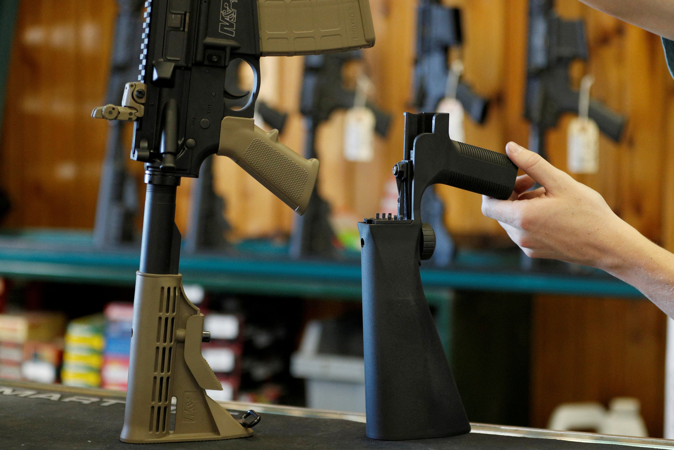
Quick one: depth of the ribbed black grip at column 483, row 172? (in centimetres) Around 84.0 cm.
which is deeper the point at column 631, row 188 or the tan pistol grip at column 269, row 160 The point at column 631, row 188 is the farther one.
For my depth test, please say which of the white price tag at column 359, row 135 and the point at column 189, row 136 is the farther object. It's the white price tag at column 359, row 135.
